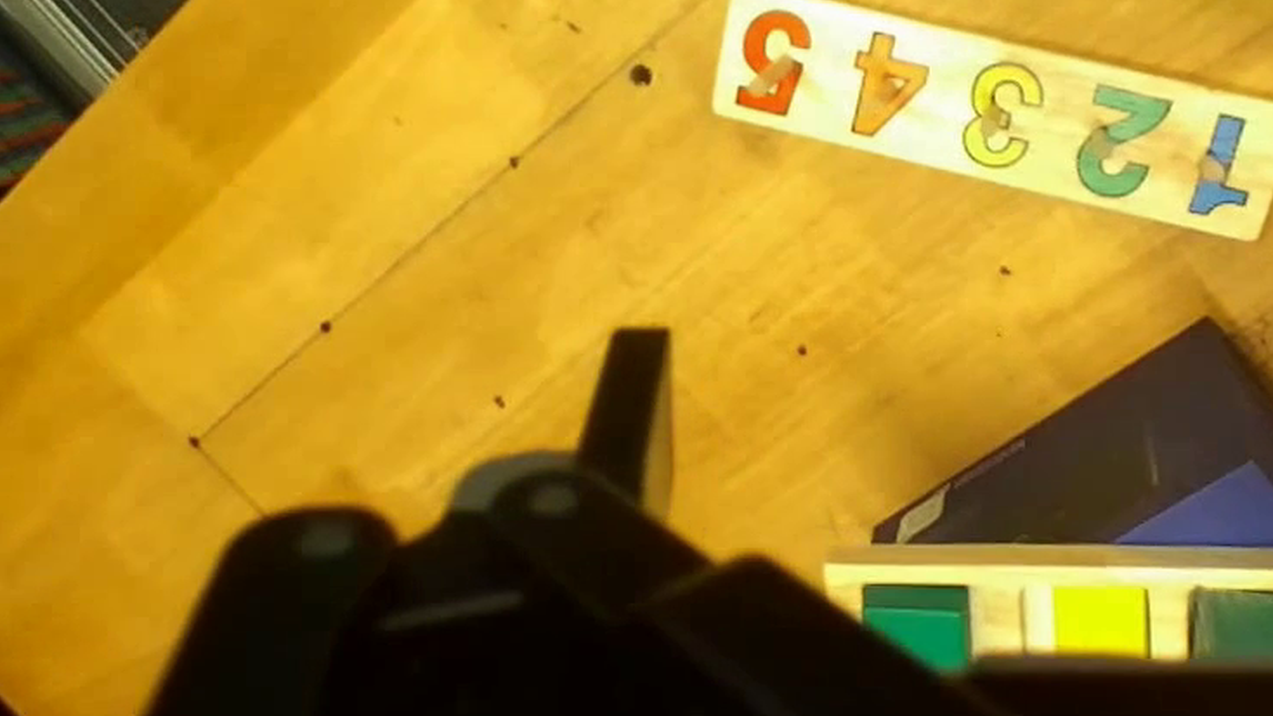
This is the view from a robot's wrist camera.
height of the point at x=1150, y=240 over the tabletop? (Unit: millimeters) The point at x=1150, y=240 is 0 millimetres above the tabletop.
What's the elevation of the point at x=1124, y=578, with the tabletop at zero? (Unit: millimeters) Measured up from the tabletop, the point at x=1124, y=578 is at 133 millimetres.
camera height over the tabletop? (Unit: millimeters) The lens's height over the tabletop is 491 millimetres.
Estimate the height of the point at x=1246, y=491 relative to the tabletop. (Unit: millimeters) Measured up from the tabletop, the point at x=1246, y=491 is at 123 millimetres.
